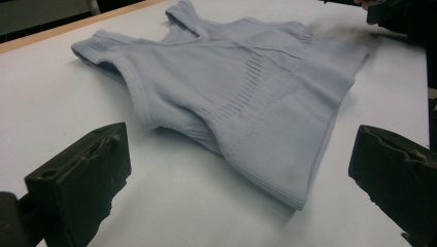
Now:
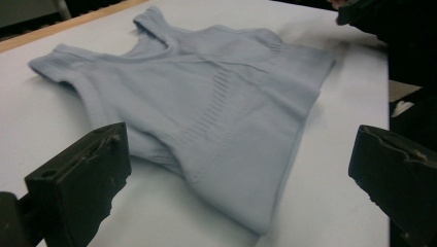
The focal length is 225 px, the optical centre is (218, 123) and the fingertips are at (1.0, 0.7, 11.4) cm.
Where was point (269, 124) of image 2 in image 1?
[302, 108]
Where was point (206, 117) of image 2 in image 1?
[240, 98]
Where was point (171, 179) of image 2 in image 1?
[204, 155]
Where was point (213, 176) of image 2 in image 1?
[249, 150]
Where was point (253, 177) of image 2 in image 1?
[287, 156]
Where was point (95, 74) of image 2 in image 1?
[134, 54]
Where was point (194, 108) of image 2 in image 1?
[228, 89]
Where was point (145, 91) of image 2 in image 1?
[181, 70]
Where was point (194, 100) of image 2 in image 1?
[228, 81]
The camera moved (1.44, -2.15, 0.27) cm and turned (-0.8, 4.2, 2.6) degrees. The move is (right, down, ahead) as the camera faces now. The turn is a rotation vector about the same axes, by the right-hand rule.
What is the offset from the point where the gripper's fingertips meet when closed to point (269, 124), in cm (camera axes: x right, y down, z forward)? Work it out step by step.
Same point in image 1: (302, 108)
Lens distortion: small
Without the rotation = (302, 108) rotated by (0.8, -4.2, -2.6) degrees = (283, 102)
Disparity in y = 102 - 124 = -22 px
Pixels from centre = 102 - 123 = -21 px
Depth = (focal length · move down - pixels from centre · move ahead) / disparity = (225 · (-2.15) - (-21) · 0.27) / (-22) = (-483.75 - (-5.67)) / (-22) = -478.08 / (-22) = 21.7 cm
Right of the camera = (x - centre x) · depth / focal length = (269 - 218) · 21.7 / 225 = 4.9 cm
Down from the camera = (y - centre y) · depth / focal length = (124 - 123) · 21.7 / 225 = 0.1 cm
Offset = (right, down, depth) - fingertips = (4.9, 0.1, 21.7) - (1.0, 0.7, 11.4) = (3.9, -0.6, 10.3) cm
Between the fingers? no
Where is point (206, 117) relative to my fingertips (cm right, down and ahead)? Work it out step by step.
Same point in image 1: (240, 98)
Lens distortion: small
Without the rotation = (240, 98) rotated by (0.8, -4.2, -2.6) degrees = (222, 94)
Disparity in y = 94 - 117 = -23 px
Pixels from centre = 94 - 123 = -29 px
Depth = (focal length · move down - pixels from centre · move ahead) / disparity = (225 · (-2.15) - (-29) · 0.27) / (-23) = (-483.75 - (-7.83)) / (-23) = -475.92 / (-23) = 20.7 cm
Right of the camera = (x - centre x) · depth / focal length = (206 - 218) · 20.7 / 225 = -1.1 cm
Down from the camera = (y - centre y) · depth / focal length = (117 - 123) · 20.7 / 225 = -0.6 cm
Offset = (right, down, depth) - fingertips = (-1.1, -0.6, 20.7) - (1.0, 0.7, 11.4) = (-2.1, -1.3, 9.3) cm
Between the fingers? no
